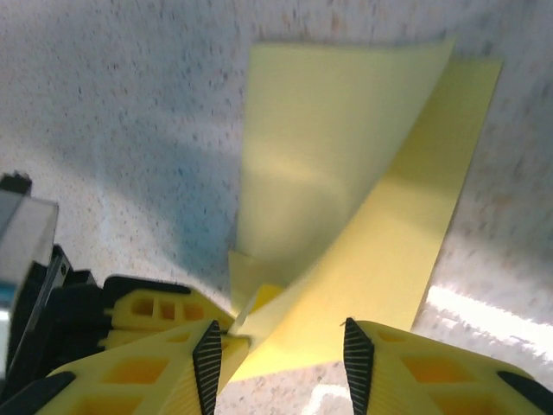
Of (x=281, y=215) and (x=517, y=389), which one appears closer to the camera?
(x=517, y=389)

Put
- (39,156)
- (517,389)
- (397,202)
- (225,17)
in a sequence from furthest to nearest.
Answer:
(39,156)
(225,17)
(397,202)
(517,389)

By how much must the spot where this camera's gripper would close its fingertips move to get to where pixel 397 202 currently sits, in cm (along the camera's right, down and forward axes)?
(4.2, -3.8, 3.1)

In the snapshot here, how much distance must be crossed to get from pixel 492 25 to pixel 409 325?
0.105 metres

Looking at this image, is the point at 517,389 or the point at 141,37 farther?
the point at 141,37

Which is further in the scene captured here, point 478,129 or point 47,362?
point 47,362

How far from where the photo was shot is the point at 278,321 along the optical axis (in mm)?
162

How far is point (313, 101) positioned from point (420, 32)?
0.045 meters

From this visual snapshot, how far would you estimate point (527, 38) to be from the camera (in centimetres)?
9.1

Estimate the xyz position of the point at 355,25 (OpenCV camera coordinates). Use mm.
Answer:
(28, -66, 119)

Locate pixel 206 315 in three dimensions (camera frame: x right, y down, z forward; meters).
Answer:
(-0.034, 0.050, 0.162)

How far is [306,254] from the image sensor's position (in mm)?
157

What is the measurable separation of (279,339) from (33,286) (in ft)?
0.380

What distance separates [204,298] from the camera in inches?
6.61

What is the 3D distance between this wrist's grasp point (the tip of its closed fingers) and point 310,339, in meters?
0.079

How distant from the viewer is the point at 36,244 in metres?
0.097

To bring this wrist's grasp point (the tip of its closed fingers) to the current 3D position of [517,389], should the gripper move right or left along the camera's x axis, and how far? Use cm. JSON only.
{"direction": "right", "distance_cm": 3.9}

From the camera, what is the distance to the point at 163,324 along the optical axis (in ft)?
0.489

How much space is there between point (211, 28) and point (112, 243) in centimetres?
20.7

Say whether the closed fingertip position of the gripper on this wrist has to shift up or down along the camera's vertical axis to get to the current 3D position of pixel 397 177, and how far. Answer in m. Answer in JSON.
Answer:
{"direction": "up", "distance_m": 0.047}

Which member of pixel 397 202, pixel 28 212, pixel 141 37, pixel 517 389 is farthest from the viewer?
pixel 141 37

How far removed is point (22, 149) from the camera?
0.400 m

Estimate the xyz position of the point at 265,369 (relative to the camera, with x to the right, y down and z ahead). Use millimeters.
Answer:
(-7, 89, 189)

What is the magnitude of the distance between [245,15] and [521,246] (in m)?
0.140

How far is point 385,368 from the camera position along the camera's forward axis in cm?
6.3

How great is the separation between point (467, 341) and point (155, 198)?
0.640 feet

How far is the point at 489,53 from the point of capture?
97 millimetres
